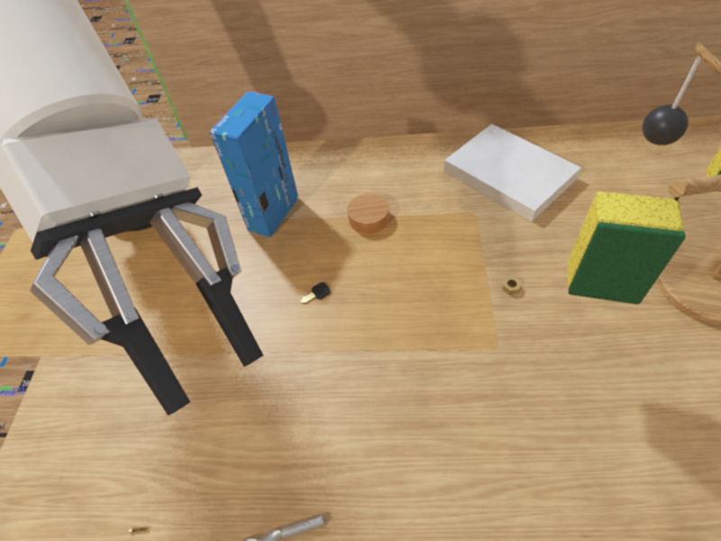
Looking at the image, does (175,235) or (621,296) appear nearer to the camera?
(175,235)

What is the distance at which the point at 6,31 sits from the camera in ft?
0.727

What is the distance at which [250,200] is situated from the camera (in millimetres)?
640

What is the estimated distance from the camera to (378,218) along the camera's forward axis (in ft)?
2.197

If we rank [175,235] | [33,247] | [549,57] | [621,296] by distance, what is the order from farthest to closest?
[549,57], [621,296], [175,235], [33,247]

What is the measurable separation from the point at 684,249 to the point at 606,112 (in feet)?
1.864

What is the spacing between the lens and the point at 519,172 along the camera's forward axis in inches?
27.63

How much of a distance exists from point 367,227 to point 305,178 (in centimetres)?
15.6

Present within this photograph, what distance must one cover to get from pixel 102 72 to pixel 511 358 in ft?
1.565

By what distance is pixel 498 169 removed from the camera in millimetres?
710

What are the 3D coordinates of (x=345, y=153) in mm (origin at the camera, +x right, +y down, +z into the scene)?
(-24, -190, 791)

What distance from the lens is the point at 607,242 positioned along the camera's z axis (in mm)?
387

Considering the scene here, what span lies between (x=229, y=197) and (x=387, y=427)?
1.408 ft

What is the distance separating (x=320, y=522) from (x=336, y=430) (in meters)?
0.091

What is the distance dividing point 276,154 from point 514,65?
59.4 cm

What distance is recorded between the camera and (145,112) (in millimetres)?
2261

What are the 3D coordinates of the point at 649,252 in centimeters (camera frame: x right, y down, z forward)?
(22.8, -1.5, 38.4)

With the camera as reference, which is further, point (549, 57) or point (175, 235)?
point (549, 57)

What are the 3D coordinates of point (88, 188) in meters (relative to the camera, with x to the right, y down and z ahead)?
(-0.130, -0.039, 0.234)

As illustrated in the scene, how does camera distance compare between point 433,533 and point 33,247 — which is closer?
point 33,247

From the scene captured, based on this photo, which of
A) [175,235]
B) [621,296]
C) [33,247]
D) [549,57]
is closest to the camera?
[33,247]

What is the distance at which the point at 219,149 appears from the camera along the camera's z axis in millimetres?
583

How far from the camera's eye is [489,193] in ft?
2.302
